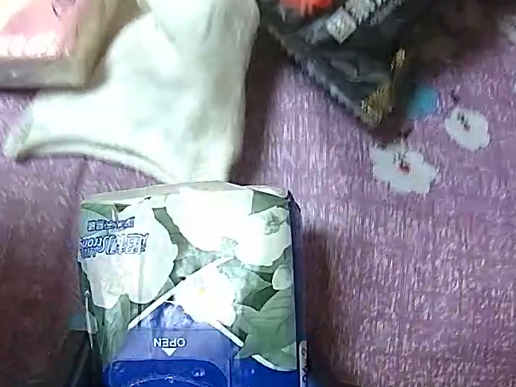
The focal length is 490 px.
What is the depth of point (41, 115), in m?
0.170
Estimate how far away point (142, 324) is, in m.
0.109
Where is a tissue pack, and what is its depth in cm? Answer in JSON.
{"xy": [188, 274], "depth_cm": 11.0}
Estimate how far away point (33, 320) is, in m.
0.145
